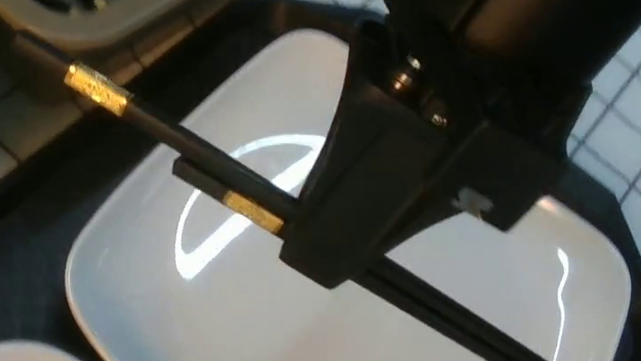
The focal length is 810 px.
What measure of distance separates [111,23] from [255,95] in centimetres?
11.9

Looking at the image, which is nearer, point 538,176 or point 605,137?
point 538,176

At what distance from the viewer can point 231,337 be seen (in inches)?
14.36

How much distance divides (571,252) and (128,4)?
27.1cm

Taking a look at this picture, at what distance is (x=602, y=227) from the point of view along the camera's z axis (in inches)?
18.50

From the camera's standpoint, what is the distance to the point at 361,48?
213 millimetres

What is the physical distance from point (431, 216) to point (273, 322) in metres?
0.17

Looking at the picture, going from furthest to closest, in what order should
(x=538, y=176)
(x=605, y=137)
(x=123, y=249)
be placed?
(x=605, y=137) > (x=123, y=249) > (x=538, y=176)

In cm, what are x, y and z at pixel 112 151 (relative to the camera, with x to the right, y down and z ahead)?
(-10.5, -1.5, 40.0)

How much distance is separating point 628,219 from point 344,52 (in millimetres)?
200

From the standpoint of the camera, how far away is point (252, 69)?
447 millimetres

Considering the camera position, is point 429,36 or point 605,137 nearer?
point 429,36

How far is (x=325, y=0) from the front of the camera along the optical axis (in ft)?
1.74

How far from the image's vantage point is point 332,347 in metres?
0.38

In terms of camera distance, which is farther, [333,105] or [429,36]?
[333,105]

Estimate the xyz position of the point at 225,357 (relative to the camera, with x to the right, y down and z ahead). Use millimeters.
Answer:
(-43, 80, 358)

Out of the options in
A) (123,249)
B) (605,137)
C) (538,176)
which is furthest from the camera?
(605,137)

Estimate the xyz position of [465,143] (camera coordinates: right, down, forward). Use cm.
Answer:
(3.3, -0.8, 19.2)

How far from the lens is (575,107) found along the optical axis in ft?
0.67

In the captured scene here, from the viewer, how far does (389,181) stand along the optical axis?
222 mm

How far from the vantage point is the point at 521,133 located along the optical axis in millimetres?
188

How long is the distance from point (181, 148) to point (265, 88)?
0.21m

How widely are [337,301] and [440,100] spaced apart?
0.21 m
